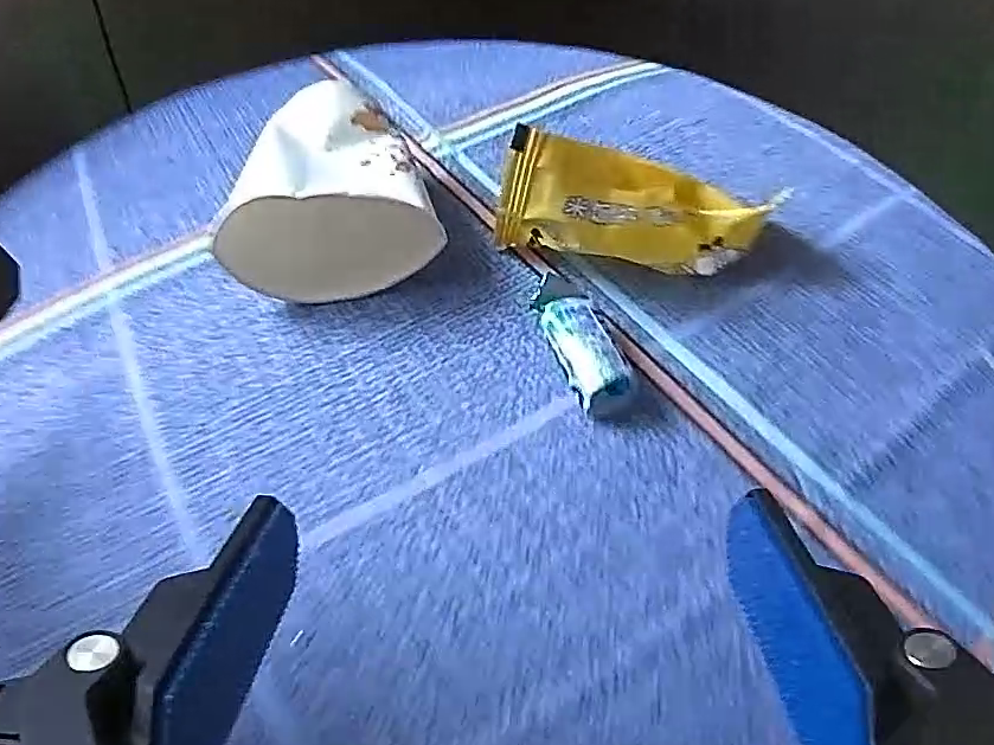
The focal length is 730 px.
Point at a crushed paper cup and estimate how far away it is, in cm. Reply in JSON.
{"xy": [329, 212], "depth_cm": 24.7}
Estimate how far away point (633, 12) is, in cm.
100.1
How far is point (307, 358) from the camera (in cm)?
25.1
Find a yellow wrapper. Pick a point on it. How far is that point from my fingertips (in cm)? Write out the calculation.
Where the fingertips would meet: pixel (523, 527), depth ≈ 12.9 cm
Yellow wrapper: pixel (572, 196), depth ≈ 23.4 cm
Ahead = object depth - fingertip depth = 23.4 - 12.9 = 10.5 cm
Right of the fingertips ≈ 1.7 cm
Down from the fingertips ≈ -7.9 cm
Distance = √(ahead² + right² + down²) = √(10.5² + 1.7² + (-7.9)²) = 13.2 cm
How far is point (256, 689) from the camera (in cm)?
16.9
